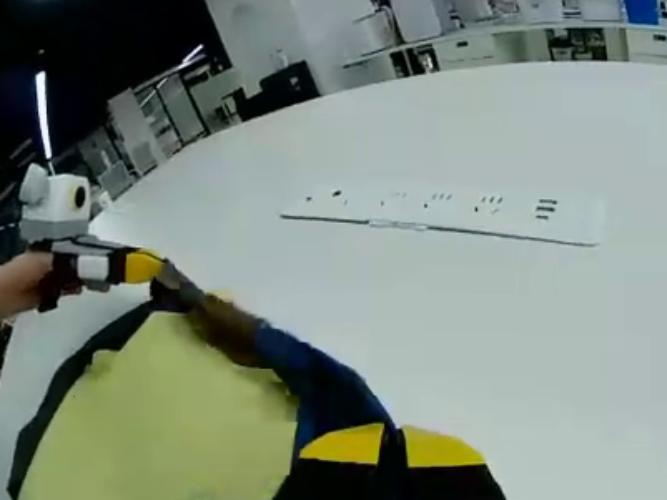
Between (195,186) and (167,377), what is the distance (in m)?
0.53

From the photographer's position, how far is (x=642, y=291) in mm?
123

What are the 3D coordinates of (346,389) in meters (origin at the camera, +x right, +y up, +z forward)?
(0.004, -0.056, 0.134)

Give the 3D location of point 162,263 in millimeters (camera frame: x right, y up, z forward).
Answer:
(-158, -11, 295)

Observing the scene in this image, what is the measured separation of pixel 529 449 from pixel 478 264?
0.373 feet

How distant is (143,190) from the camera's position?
3.483 feet

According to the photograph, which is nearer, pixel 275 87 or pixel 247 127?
pixel 247 127

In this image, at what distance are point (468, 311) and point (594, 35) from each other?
4.68 metres

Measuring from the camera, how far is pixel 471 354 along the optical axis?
14.9 cm

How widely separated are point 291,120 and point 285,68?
1.83 m

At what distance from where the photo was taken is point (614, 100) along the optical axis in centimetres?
30.2

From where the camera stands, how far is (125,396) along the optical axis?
8.32 inches

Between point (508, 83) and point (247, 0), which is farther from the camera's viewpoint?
point (247, 0)

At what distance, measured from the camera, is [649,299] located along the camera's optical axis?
0.12 m

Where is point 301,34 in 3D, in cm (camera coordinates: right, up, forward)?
(-29.3, 162.5, 228.6)

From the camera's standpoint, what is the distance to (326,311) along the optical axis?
0.704ft

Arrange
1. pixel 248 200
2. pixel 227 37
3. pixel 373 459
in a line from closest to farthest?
pixel 373 459 < pixel 248 200 < pixel 227 37

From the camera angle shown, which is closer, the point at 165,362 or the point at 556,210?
the point at 556,210

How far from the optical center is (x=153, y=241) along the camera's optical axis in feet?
1.64

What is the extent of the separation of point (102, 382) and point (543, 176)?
15.74 inches

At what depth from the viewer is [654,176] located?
0.581ft

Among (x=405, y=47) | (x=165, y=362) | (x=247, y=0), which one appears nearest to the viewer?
(x=165, y=362)

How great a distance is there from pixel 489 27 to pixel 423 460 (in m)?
2.30
